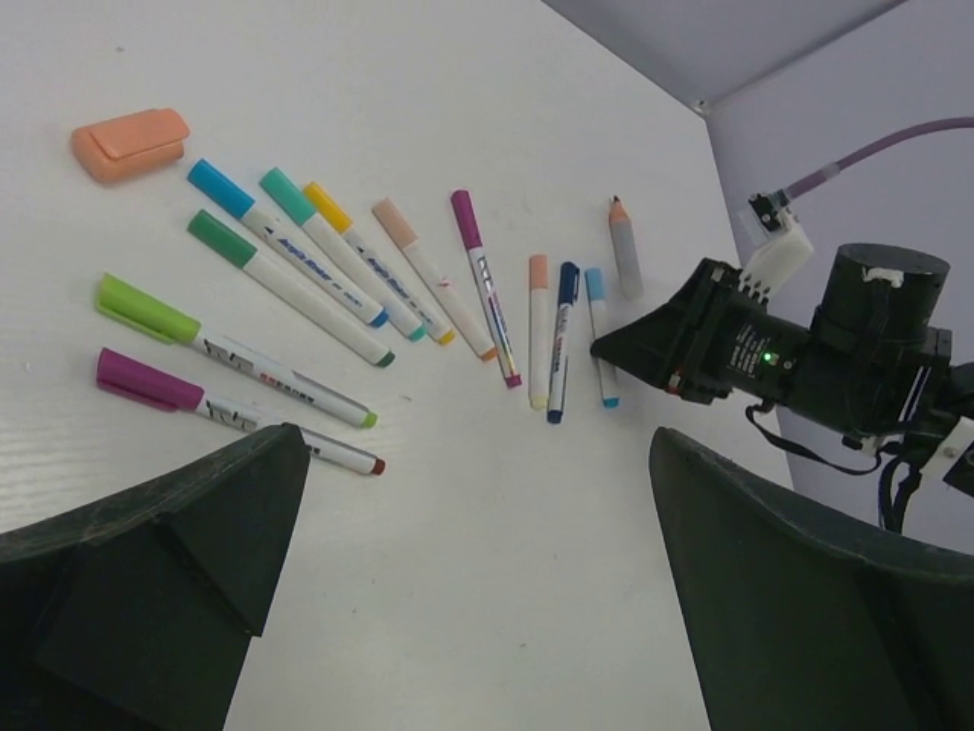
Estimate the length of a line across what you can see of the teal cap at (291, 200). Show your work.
Actual span ≈ 3.0 cm
Opposite edges: (267, 174), (308, 218)
Span in the image = √((308 − 267)² + (218 − 174)²) = 60 px
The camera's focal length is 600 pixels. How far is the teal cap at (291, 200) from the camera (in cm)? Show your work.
Depth = focal length × actual span ÷ span in the image = 600 × 3.0 ÷ 60 = 30.0 cm
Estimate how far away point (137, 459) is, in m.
0.24
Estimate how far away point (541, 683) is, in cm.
37.0
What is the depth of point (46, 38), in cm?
25.4
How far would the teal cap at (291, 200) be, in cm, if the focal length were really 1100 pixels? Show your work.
Depth = focal length × actual span ÷ span in the image = 1100 × 3.0 ÷ 60 = 55.0 cm
